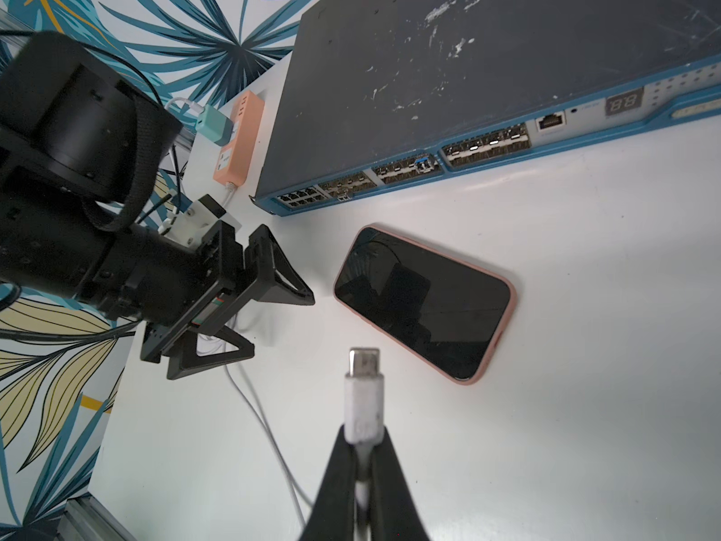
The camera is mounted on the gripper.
Ranking the point at column 10, row 201 and the point at column 294, row 465 by distance from the camera, which comes out farther?
the point at column 294, row 465
Ranking the point at column 712, row 85 and the point at column 595, row 130 by distance from the camera, which comes out farther?
the point at column 595, row 130
What is the distance between the point at column 10, row 201 and the point at column 255, row 245, measured point to point?
12.0 centimeters
distance from the point at column 609, row 178 to the point at column 595, row 130?
3.2 centimeters
Give me the direct distance from the point at column 712, row 85 to the point at column 294, row 465.
37.2 centimeters
Give me the depth of the point at column 255, row 245.
22.0 centimeters
